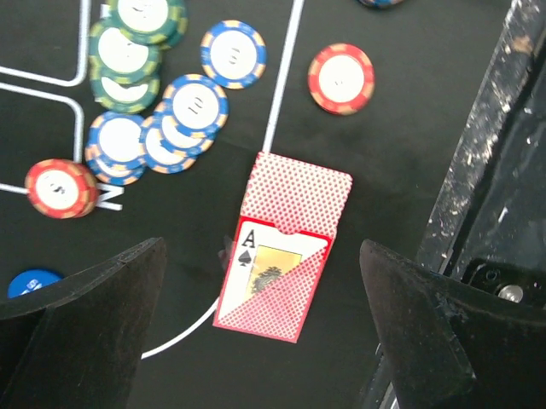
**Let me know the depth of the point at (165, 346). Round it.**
Around 28 centimetres

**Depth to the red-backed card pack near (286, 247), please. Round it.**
Around 23 centimetres

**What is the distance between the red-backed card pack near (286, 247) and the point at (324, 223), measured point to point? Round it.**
Around 3 centimetres

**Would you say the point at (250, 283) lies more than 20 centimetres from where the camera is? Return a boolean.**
True

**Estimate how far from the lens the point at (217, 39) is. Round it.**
Around 21 centimetres

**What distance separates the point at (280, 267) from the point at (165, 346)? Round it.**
Around 13 centimetres

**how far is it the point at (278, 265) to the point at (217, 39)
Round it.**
Around 15 centimetres

